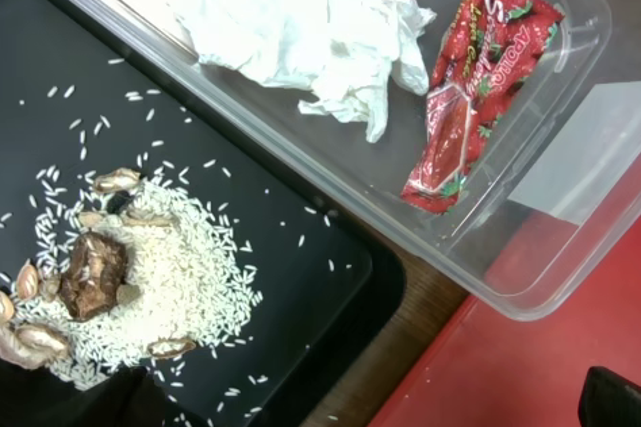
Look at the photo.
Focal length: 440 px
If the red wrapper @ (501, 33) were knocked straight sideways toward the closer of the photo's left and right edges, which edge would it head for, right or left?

right

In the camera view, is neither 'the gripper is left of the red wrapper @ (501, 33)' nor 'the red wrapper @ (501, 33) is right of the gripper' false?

yes

